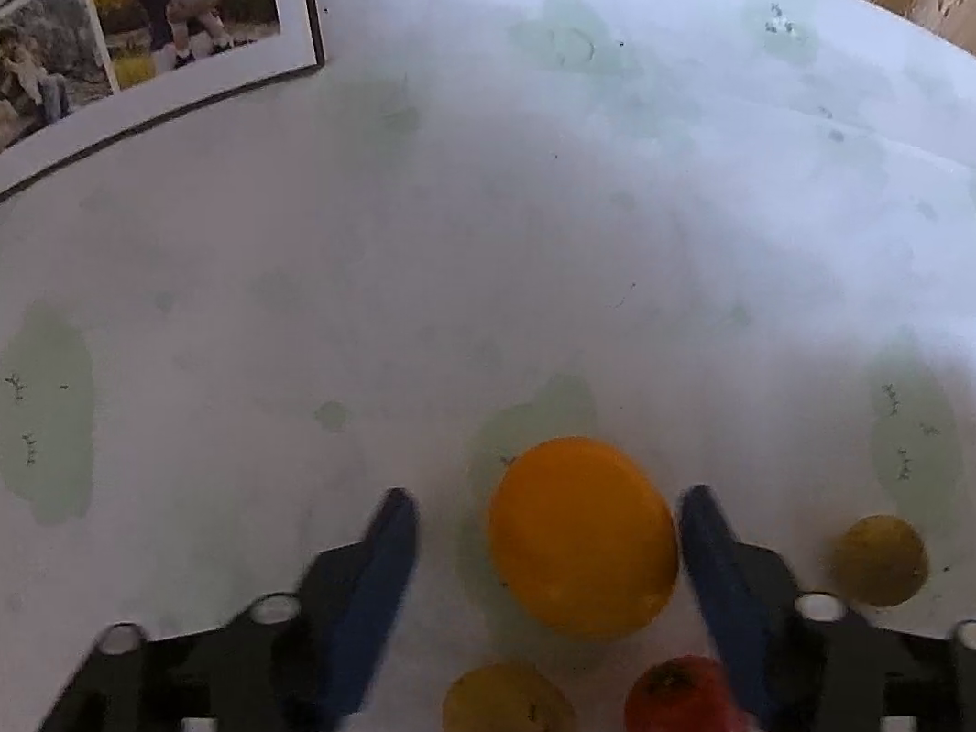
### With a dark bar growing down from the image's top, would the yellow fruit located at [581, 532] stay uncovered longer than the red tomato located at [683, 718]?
no

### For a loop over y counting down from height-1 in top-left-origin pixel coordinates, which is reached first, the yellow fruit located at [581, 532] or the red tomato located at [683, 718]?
the red tomato

